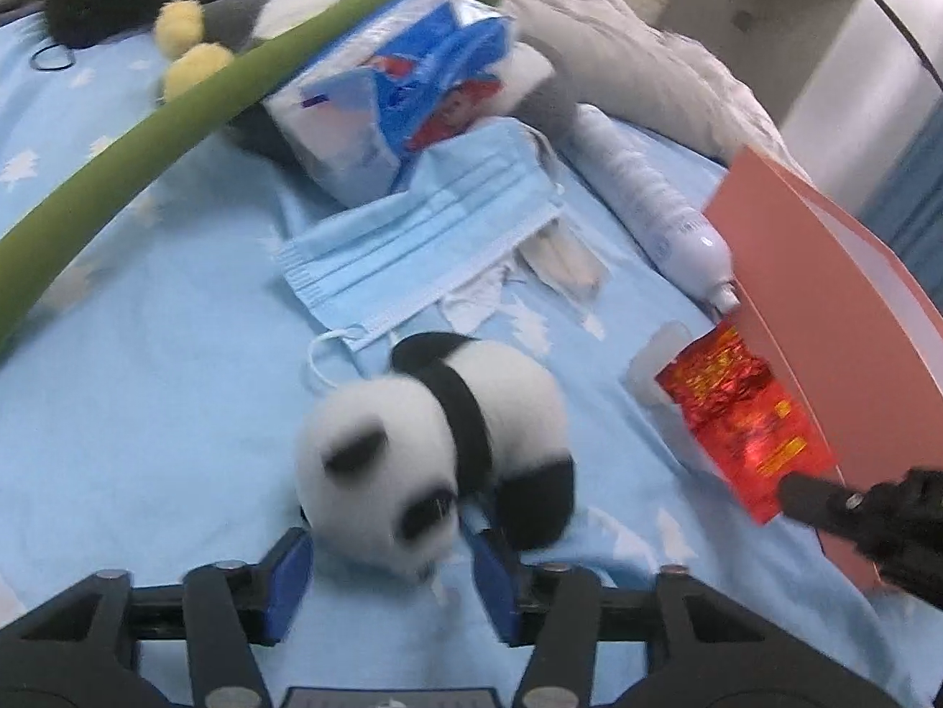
[INFO] the face mask width: 5.8 cm
[INFO] depth to the blue sheet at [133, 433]: 18.4 cm
[INFO] the face mask observed depth: 26.1 cm
